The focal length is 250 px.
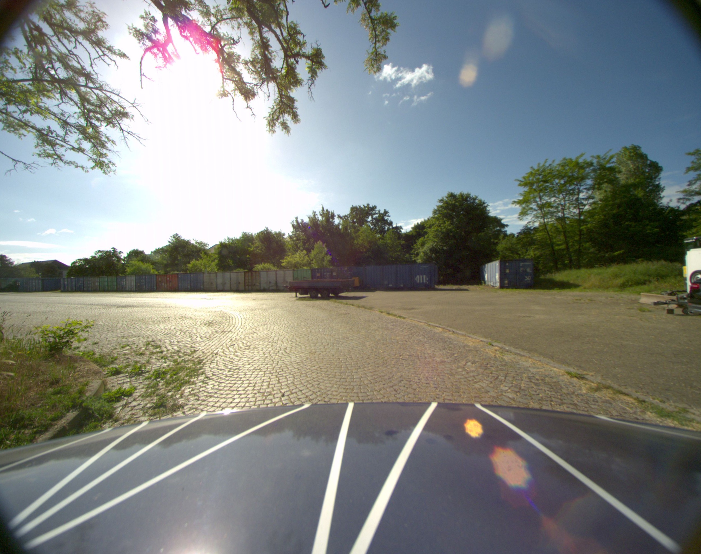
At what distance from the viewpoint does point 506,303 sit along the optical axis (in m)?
13.5

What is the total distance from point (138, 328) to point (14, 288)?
260 feet

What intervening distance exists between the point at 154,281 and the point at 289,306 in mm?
35781

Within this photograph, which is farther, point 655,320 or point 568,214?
point 568,214

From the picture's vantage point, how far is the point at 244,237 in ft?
192

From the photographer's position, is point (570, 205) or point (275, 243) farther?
point (275, 243)

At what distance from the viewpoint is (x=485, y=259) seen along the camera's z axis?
122ft

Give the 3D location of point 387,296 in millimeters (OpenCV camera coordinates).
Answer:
(2839, 1355, 19651)

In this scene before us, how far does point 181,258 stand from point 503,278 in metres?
71.5

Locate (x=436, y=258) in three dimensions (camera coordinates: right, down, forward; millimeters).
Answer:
(12178, -3110, 35612)

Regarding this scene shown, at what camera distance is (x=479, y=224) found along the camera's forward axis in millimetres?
36019

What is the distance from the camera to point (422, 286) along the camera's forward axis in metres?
24.2

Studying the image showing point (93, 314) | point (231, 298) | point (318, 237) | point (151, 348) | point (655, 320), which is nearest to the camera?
point (151, 348)

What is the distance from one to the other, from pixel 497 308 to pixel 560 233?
2750cm

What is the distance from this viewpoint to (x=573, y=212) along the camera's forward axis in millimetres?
33859

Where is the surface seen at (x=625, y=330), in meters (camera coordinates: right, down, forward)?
(7.41, 1.38, 6.66)

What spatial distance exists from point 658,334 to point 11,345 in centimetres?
1286

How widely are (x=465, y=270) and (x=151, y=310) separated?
3782cm

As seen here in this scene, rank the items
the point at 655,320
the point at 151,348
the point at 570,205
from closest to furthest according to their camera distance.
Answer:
1. the point at 151,348
2. the point at 655,320
3. the point at 570,205

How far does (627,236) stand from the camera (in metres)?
26.3

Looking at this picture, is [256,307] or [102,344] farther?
[256,307]

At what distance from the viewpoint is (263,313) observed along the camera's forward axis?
11959mm

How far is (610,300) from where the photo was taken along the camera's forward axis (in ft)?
40.7
